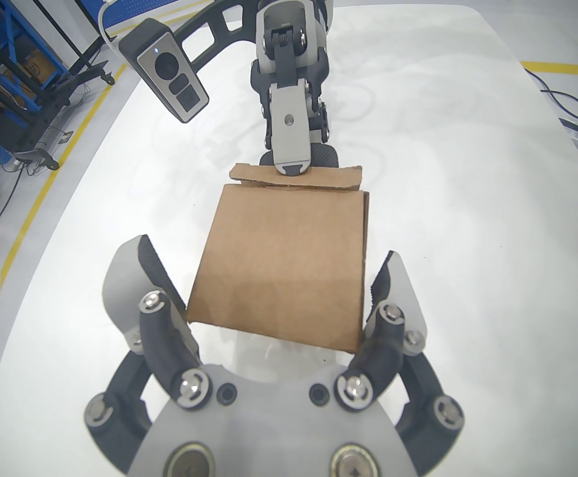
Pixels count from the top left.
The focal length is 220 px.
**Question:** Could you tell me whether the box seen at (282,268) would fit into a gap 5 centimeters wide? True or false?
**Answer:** False

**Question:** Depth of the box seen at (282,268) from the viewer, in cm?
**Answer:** 10.3 centimeters

